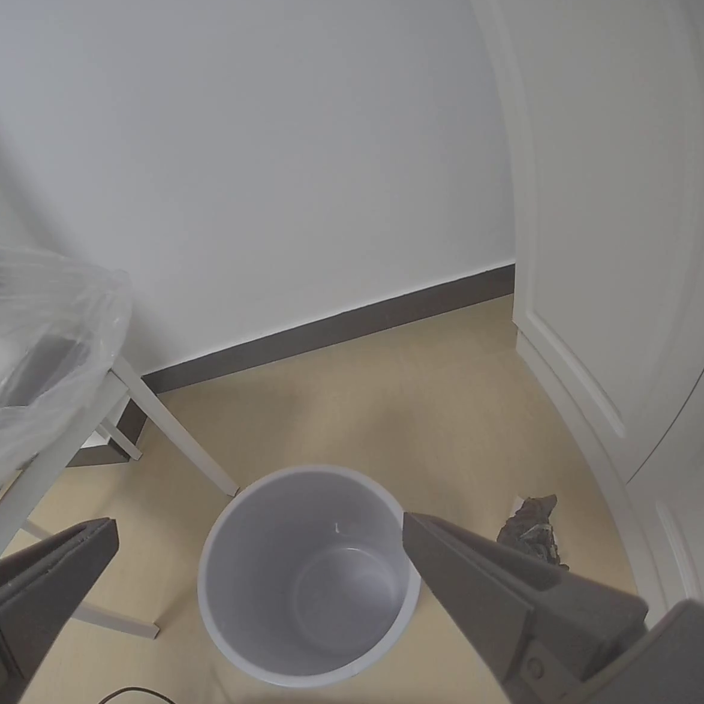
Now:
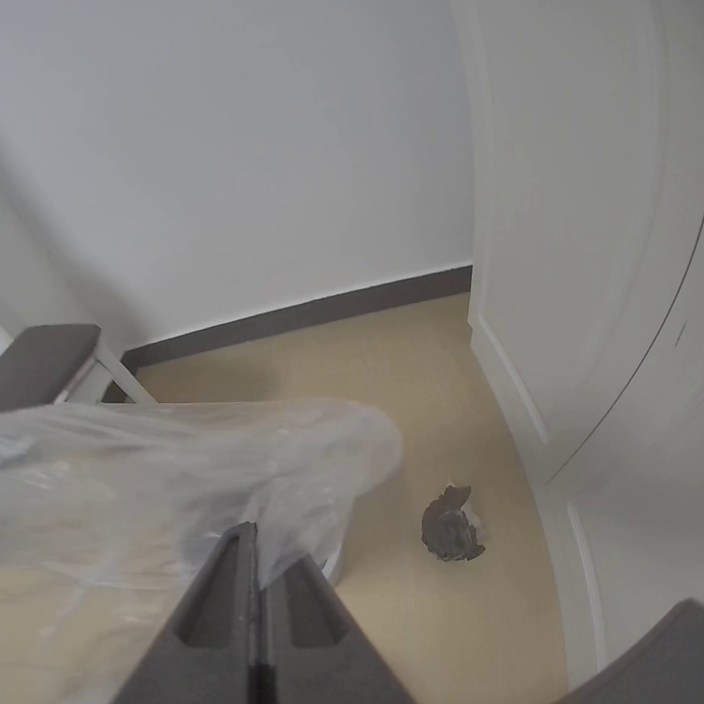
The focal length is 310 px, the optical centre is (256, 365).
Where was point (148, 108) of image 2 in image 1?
[167, 114]
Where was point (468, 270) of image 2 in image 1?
[510, 269]
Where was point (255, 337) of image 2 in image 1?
[282, 356]
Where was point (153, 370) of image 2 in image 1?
[175, 395]
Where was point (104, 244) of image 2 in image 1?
[122, 259]
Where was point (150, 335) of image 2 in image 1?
[170, 357]
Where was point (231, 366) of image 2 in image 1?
[258, 387]
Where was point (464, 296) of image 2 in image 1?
[507, 298]
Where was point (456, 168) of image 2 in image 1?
[484, 163]
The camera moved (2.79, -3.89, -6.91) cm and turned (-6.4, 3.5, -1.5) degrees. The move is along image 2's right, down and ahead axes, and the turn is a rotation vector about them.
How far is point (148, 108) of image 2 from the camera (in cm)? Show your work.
Match in image 1: (167, 114)
Lens distortion: too large to triangulate
Depth ≈ 52.2 cm
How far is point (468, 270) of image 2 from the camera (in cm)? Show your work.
Match in image 1: (510, 269)
Lens distortion: too large to triangulate
Depth ≈ 73.1 cm
